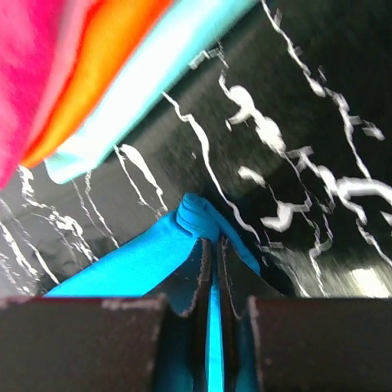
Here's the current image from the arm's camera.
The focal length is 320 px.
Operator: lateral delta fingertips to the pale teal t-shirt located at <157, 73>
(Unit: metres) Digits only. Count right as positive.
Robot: -0.02
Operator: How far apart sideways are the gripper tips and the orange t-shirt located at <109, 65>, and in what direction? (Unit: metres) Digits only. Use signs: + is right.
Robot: -0.03
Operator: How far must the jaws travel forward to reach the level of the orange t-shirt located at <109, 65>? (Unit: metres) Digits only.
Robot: 0.02
